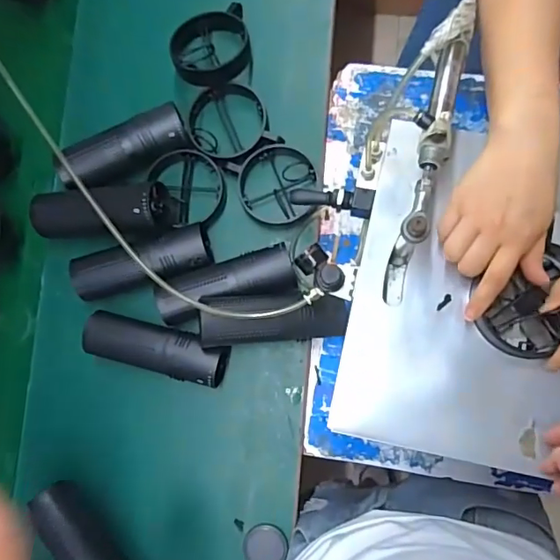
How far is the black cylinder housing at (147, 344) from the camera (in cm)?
57.3
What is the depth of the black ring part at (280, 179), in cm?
60.3
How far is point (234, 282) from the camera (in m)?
0.555
